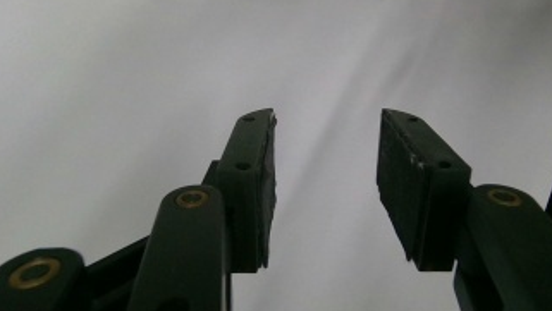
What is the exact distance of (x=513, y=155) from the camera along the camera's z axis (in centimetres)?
19.6

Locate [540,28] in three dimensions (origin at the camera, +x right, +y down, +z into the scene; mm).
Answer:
(162, -78, 213)

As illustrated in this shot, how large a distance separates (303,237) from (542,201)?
140 millimetres

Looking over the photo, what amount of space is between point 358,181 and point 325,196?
1.8 centimetres

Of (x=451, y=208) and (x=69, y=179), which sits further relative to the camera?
(x=69, y=179)

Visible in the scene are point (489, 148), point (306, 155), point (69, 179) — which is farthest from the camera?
point (489, 148)

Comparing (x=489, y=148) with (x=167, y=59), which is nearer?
(x=167, y=59)

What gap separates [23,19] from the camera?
0.156 metres

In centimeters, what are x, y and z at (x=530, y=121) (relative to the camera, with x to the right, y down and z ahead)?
(14.6, -2.0, 20.2)

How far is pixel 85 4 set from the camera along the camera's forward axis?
0.161 m

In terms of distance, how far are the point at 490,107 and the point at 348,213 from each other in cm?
10.4

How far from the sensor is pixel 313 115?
175mm

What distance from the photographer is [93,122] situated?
156 mm

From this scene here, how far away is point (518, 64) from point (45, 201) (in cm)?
24.7

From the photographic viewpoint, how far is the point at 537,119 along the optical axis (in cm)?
20.3

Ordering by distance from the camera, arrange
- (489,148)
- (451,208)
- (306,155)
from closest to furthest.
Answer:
(451,208) → (306,155) → (489,148)

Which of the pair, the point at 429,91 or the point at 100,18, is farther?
the point at 429,91

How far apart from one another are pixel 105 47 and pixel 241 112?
63mm

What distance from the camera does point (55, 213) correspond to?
149mm

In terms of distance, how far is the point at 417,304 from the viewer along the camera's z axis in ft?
0.570

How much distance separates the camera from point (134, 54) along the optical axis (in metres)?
0.163

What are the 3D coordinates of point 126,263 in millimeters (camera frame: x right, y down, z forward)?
(-26, 19, 68)

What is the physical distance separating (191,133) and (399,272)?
0.115 m
